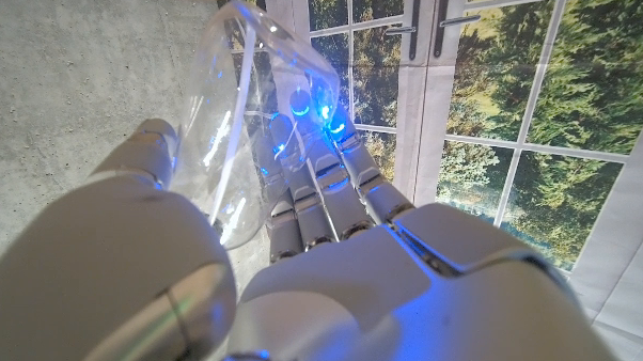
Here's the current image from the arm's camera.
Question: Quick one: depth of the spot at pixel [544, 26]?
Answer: The spot at pixel [544, 26] sits about 13.9 in away.

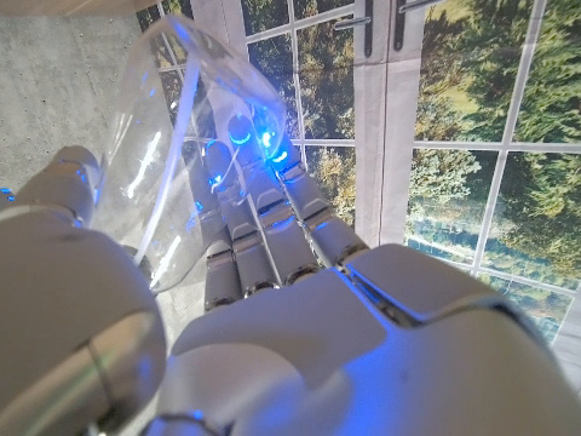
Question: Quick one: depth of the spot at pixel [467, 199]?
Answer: The spot at pixel [467, 199] sits about 18.8 in away.

